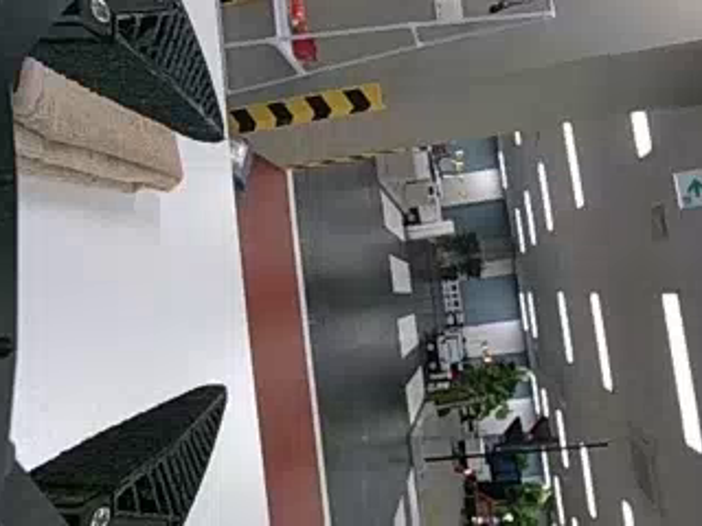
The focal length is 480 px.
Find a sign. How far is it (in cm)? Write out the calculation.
Pixel: (696, 187)
Edges: (693, 169), (701, 206)
Span in the image = √((701 - 693)² + (206 - 169)²) = 38 px
Actual span ≈ 22.8 cm
Distance = focal length × actual span / span in the image = 480 × 22.8 / 38 = 288.0 cm
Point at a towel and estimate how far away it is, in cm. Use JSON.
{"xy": [93, 145], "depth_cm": 34.8}
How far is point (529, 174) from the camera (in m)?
9.069
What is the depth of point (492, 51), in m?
2.135
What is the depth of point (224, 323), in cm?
55.5
